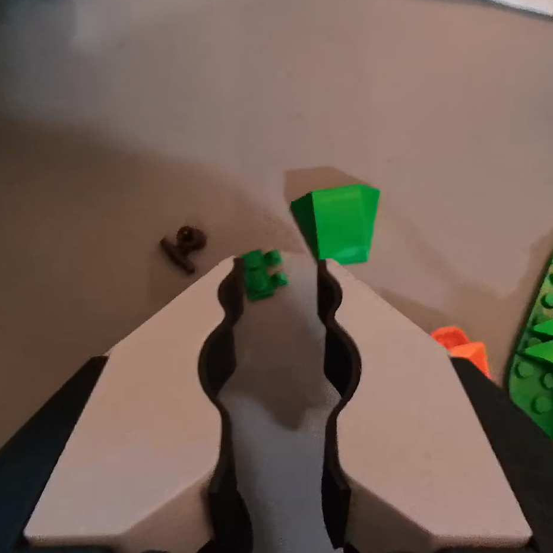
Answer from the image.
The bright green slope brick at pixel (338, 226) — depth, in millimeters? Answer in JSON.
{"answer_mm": 158}
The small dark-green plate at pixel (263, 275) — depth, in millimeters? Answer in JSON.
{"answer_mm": 161}
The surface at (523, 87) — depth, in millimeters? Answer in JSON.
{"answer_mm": 175}
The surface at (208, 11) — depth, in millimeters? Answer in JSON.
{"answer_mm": 195}
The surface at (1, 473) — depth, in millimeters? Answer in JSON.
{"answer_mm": 71}
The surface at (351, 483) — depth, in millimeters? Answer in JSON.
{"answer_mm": 68}
